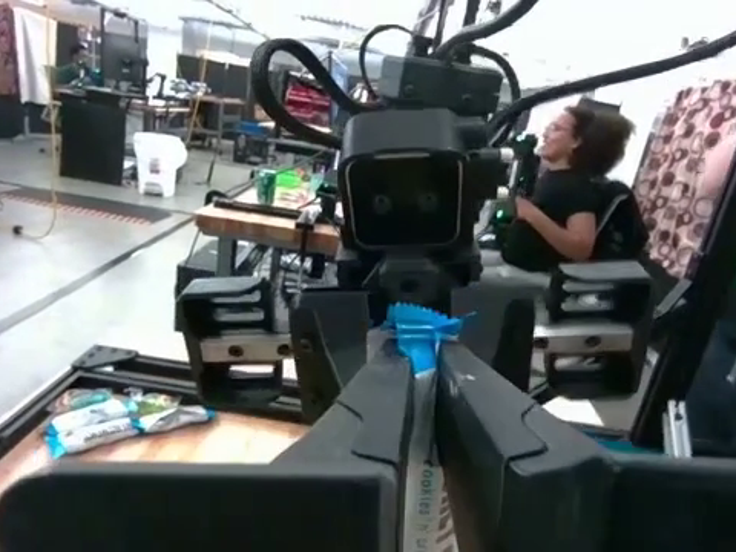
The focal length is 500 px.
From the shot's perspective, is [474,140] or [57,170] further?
[57,170]

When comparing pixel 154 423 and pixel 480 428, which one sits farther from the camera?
pixel 154 423

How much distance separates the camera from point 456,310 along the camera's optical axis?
0.176 meters

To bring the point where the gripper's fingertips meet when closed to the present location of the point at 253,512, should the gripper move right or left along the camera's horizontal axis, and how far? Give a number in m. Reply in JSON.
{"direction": "left", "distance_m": 0.020}

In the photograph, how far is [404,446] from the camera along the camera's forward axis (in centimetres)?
6.7

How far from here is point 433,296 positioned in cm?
20.0

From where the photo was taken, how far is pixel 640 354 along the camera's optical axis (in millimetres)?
191

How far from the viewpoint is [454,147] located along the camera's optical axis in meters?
0.181

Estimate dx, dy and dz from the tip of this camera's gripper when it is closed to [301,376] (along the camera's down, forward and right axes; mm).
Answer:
(19, 83, -38)

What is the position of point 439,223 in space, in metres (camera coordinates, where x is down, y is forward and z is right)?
(-0.021, 0.199, 0.029)

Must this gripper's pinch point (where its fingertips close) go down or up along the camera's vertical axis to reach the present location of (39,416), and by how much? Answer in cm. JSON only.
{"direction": "down", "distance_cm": 13.6}

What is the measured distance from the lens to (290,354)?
20.4 cm

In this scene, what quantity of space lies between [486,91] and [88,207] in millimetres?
5035

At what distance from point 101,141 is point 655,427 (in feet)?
18.435

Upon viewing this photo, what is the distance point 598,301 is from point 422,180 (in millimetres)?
88

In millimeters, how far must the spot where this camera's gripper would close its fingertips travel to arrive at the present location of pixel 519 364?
84

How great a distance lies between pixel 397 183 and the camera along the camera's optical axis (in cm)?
18.8

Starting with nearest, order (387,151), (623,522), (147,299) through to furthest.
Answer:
(623,522) → (387,151) → (147,299)

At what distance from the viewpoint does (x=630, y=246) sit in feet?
5.667

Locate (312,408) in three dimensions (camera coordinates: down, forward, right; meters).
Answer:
(0.052, 0.195, -0.022)

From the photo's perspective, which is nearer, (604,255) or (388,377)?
(388,377)

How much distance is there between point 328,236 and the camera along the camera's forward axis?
1660mm

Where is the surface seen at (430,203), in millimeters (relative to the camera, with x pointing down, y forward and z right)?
(-28, 193, 24)

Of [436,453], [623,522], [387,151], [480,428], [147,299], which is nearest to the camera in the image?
[623,522]

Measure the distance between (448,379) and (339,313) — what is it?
3.77 inches

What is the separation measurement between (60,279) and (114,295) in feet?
1.287

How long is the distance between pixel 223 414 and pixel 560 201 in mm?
1512
